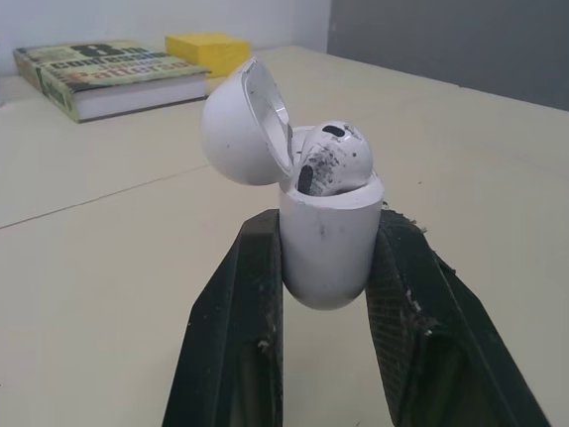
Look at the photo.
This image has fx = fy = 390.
- Suppose a light puff of air blows the lid slightly toward the camera's right. Do the lid and the earbud at x=336, y=157 end up further apart or closer together?
= closer together
- To push the lid toward the earbud at x=336, y=157, which side of the lid does my hand go on, right or left, from the camera's view?
= left
